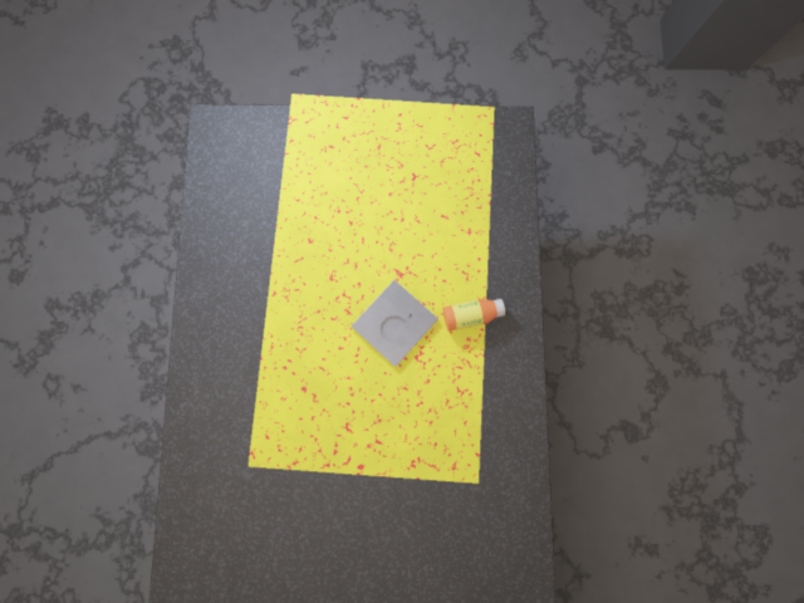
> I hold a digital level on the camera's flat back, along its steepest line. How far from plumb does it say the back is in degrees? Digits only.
81
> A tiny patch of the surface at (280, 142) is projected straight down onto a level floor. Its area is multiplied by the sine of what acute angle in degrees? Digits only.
89
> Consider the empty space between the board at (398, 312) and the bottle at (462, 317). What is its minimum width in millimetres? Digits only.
10
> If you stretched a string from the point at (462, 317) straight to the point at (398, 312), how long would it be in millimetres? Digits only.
114
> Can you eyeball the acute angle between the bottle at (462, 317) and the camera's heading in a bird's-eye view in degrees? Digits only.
78
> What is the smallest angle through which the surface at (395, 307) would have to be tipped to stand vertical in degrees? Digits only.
90
